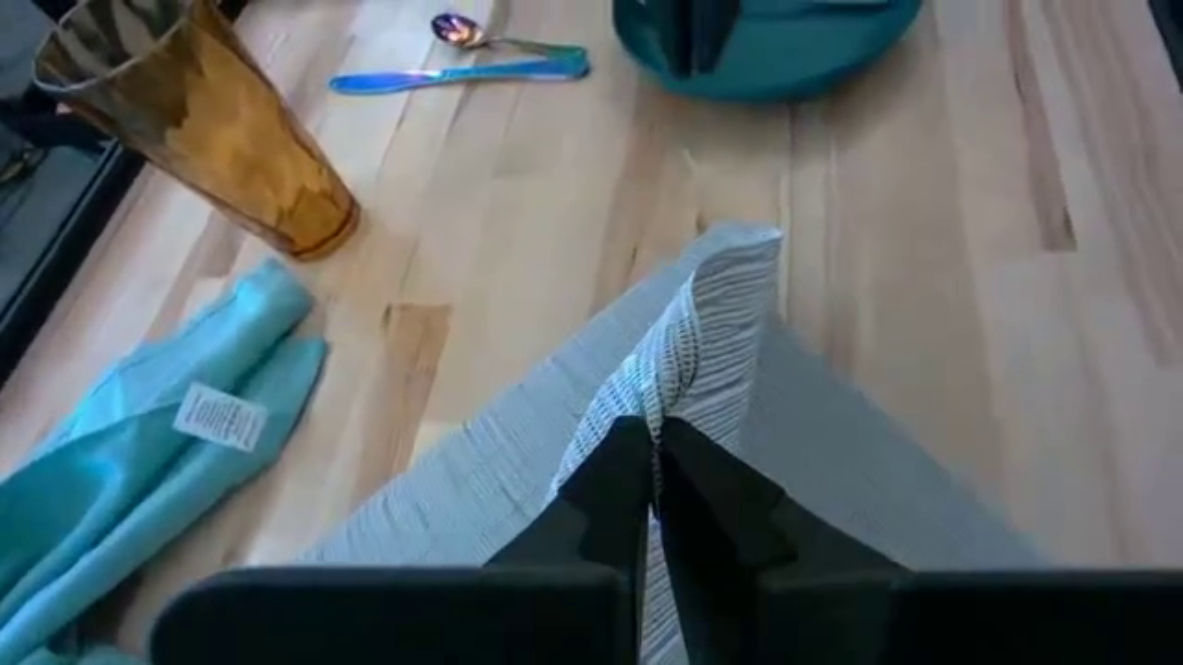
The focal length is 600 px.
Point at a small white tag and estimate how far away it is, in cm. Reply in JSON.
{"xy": [219, 418], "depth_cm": 32.0}
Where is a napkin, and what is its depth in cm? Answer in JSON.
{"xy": [121, 479], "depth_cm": 30.2}
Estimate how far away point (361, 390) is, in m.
0.354
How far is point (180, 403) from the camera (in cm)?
31.7
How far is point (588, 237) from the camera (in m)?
0.380
